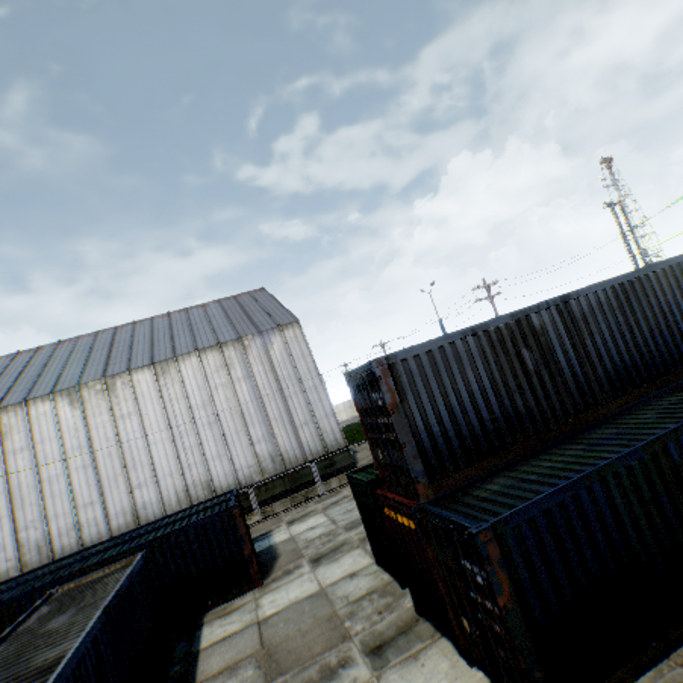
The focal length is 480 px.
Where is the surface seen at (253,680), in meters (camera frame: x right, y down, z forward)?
(-1.96, 7.85, 11.84)

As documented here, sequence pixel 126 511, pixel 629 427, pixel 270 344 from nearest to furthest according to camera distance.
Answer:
1. pixel 629 427
2. pixel 126 511
3. pixel 270 344

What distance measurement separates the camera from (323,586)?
15789 millimetres

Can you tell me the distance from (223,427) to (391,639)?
22.7m

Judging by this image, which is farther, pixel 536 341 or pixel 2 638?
pixel 2 638

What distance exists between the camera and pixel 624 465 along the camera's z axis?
25.8 feet

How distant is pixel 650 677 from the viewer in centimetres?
716

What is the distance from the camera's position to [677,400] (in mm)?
10282

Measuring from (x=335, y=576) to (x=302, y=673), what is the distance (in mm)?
5021

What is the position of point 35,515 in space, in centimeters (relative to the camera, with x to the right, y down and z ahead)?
(-1683, 965, 2913)

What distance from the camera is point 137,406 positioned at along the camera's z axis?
31.9 metres

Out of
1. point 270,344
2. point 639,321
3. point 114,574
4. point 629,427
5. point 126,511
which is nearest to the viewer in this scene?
point 629,427

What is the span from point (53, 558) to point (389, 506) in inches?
991

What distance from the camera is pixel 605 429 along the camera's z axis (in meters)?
10.2

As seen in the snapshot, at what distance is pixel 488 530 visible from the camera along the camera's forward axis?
7.15m

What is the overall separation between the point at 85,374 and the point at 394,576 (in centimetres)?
2690

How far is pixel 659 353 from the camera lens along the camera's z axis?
37.9 ft

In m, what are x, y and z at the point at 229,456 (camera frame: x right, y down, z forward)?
(-6.82, 7.17, 31.43)

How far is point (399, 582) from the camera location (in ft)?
44.6

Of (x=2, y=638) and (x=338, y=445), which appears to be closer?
(x=2, y=638)

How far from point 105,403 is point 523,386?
93.2 feet

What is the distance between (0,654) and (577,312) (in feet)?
47.4

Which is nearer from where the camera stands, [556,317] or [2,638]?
[556,317]
